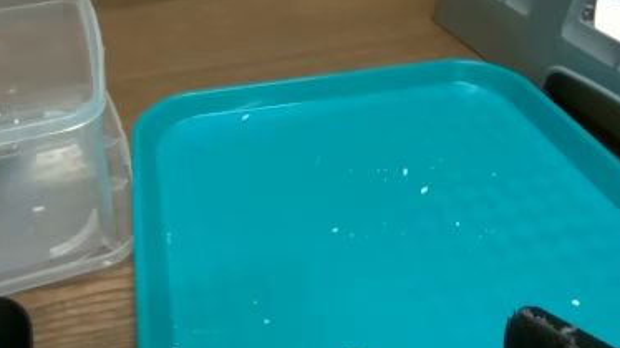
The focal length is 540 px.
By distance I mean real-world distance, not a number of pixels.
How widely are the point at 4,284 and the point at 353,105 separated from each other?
0.884ft

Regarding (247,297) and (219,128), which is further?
(219,128)

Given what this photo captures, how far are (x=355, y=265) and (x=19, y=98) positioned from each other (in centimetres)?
28.3

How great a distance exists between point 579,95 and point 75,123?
0.357 meters

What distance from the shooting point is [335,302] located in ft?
0.938

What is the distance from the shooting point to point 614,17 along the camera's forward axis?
37.8cm

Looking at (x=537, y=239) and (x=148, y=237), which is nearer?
(x=148, y=237)

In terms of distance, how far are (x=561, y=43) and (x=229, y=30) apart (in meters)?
0.286

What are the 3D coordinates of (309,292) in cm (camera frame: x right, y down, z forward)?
(-0.1, 6.2, 28.9)

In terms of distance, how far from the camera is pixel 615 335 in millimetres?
282

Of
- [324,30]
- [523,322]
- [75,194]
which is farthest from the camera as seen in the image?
[324,30]

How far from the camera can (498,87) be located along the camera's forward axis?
0.439 meters

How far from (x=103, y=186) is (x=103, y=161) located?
0.015 metres

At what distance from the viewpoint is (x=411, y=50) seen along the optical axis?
0.497 metres

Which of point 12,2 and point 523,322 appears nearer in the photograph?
point 523,322

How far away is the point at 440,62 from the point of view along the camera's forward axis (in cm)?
44.4

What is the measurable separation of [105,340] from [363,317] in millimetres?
129

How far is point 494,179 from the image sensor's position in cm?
36.3

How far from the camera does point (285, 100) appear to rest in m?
0.417

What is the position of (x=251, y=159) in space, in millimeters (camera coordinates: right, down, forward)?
(-41, -10, 367)

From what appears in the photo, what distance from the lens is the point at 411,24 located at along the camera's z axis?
53.8cm

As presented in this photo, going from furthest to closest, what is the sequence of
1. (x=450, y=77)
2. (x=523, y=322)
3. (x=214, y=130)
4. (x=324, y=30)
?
1. (x=324, y=30)
2. (x=450, y=77)
3. (x=214, y=130)
4. (x=523, y=322)

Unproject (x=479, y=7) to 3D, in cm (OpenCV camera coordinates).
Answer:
(14.8, -14.7, 48.3)
